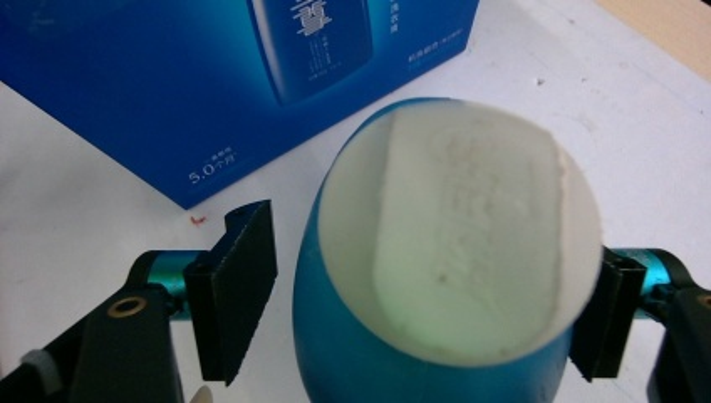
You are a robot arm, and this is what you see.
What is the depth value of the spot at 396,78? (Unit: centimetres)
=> approximately 26 centimetres
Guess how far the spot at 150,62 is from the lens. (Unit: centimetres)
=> approximately 16 centimetres
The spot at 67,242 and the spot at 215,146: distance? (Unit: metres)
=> approximately 0.14 metres
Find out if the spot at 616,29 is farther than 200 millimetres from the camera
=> yes
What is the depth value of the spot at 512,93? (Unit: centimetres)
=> approximately 27 centimetres
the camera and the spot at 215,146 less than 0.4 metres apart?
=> yes
